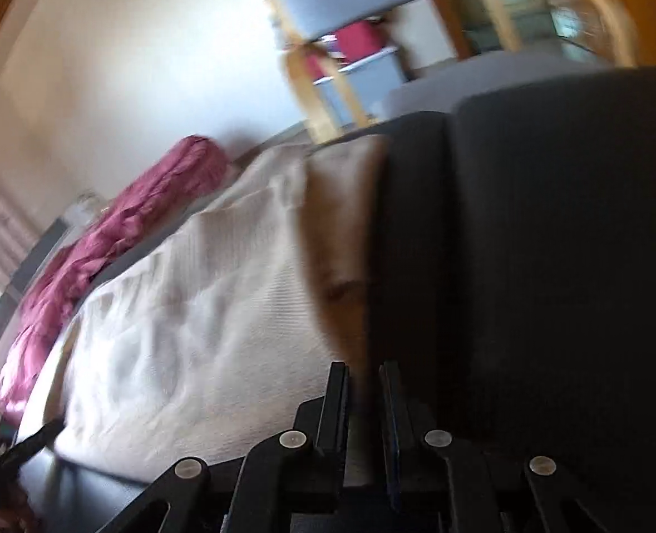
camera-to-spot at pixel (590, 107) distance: 18.5 cm
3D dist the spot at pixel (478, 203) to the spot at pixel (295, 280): 11.3 cm
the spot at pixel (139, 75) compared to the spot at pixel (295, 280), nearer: The spot at pixel (295, 280)
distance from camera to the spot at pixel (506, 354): 11.9 cm
